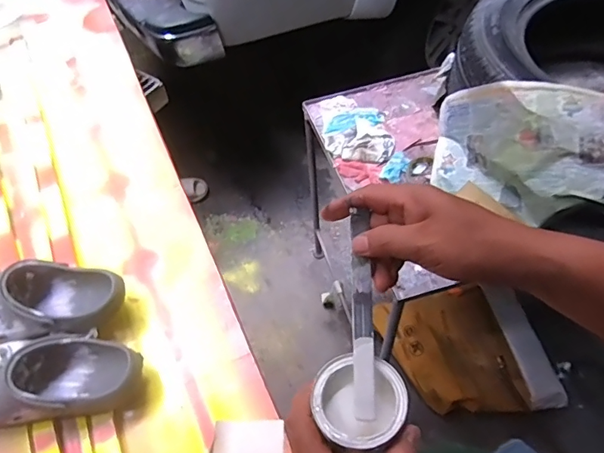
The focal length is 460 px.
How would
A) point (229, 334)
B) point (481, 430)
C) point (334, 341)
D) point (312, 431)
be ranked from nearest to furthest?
point (312, 431)
point (229, 334)
point (481, 430)
point (334, 341)

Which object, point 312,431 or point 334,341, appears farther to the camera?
point 334,341

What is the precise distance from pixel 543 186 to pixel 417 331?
0.670 meters

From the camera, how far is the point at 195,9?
134.1 cm

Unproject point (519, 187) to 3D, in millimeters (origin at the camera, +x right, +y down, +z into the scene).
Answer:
(413, -74, 891)

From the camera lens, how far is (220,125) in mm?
1977

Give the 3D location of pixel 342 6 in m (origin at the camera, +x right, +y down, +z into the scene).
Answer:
(0.143, -0.783, 1.637)

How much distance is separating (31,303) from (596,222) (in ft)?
3.423

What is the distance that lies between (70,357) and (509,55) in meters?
0.960

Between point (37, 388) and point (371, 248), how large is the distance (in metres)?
0.598

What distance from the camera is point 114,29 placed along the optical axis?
1.141 meters

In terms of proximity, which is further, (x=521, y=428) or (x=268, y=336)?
(x=268, y=336)

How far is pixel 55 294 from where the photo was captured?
2.458 feet

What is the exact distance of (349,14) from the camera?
1.654 meters

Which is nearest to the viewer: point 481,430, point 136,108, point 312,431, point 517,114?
point 312,431

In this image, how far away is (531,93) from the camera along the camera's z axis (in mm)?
842

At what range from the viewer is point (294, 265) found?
1713 millimetres

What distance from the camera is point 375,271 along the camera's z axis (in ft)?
1.236

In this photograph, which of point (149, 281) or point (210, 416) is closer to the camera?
point (210, 416)

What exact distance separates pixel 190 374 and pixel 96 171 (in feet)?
1.563

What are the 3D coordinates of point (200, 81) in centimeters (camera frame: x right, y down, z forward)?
(-43.2, -61.5, 193.5)

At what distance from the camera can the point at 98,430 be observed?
0.671m

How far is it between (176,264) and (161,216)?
0.365 ft
